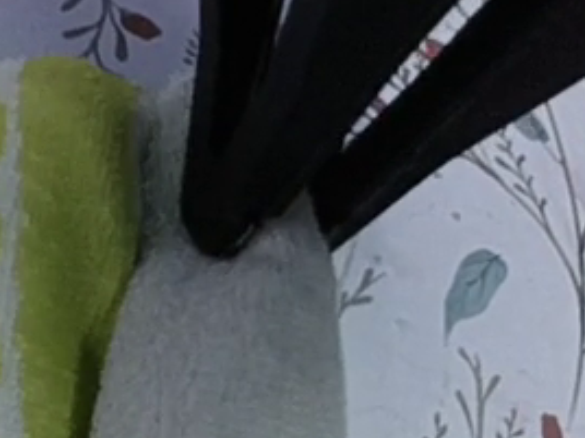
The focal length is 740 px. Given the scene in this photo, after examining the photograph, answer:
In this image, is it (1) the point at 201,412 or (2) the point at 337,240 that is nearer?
(1) the point at 201,412

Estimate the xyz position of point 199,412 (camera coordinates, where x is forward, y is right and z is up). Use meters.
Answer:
(0.092, -0.012, -0.025)

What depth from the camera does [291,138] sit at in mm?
101

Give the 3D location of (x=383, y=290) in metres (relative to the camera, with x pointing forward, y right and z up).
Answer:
(0.148, 0.018, -0.014)

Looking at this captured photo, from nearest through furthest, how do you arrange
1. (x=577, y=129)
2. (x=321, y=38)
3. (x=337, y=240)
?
(x=321, y=38), (x=337, y=240), (x=577, y=129)

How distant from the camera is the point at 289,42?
9.5cm

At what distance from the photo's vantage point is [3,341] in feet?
0.32

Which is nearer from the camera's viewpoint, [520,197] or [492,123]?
[492,123]

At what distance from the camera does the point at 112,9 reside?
175 mm

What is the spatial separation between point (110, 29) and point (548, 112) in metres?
0.12

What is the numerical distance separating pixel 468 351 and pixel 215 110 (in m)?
0.07

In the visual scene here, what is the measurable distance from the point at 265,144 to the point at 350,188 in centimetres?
1.8

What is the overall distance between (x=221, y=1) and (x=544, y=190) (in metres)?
0.10

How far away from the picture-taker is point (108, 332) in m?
0.11

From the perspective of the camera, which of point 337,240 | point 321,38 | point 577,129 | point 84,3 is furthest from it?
point 577,129

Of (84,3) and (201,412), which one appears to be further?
(84,3)

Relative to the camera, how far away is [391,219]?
160 millimetres

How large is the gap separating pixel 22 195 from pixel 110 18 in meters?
0.08

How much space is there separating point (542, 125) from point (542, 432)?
0.293 ft

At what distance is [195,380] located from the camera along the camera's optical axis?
3.77 inches

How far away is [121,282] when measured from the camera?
0.11 metres

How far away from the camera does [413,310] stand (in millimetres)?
148

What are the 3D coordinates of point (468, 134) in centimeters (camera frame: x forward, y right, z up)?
(10.8, 2.6, 1.3)
